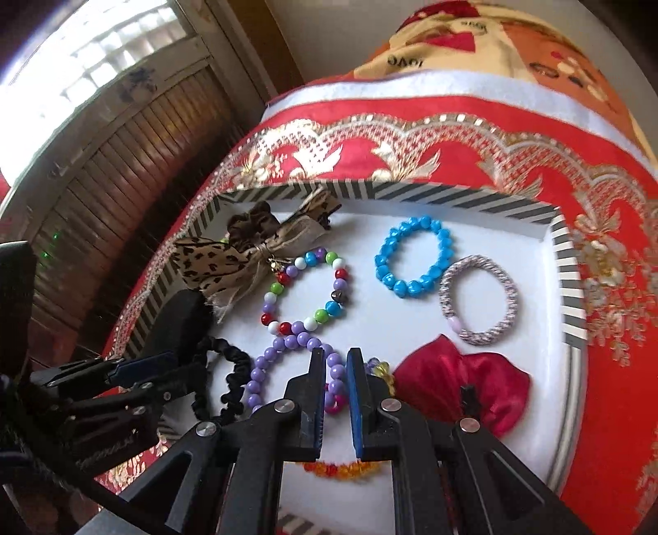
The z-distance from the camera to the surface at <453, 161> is 20.1 centimetres.
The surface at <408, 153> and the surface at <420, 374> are 20.9 centimetres apart.
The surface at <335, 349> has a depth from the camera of 16.2 centimetres.
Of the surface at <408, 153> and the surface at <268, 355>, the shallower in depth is the surface at <268, 355>.
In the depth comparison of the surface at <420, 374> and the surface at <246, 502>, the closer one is the surface at <246, 502>.
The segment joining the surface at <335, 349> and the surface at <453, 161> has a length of 20.3 centimetres.
